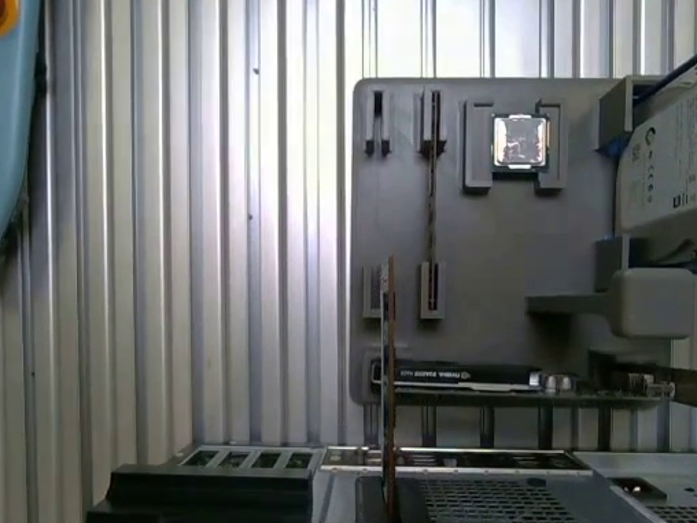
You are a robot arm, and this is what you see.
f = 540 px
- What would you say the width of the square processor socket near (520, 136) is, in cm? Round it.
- approximately 3 cm
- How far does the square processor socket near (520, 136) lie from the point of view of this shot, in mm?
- approximately 338 mm
